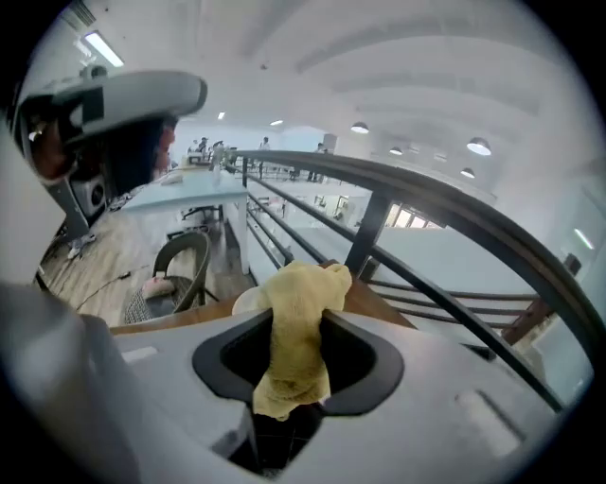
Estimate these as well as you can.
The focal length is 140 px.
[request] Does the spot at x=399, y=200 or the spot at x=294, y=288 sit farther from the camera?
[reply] spot at x=399, y=200
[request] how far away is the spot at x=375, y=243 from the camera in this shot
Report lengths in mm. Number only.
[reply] 412
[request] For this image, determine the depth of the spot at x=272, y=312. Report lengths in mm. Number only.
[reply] 95
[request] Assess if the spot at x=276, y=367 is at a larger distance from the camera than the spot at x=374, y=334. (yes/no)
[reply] Yes
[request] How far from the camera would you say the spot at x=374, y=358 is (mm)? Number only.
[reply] 48
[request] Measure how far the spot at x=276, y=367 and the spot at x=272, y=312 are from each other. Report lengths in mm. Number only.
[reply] 45
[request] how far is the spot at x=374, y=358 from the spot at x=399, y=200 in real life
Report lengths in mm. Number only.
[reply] 368
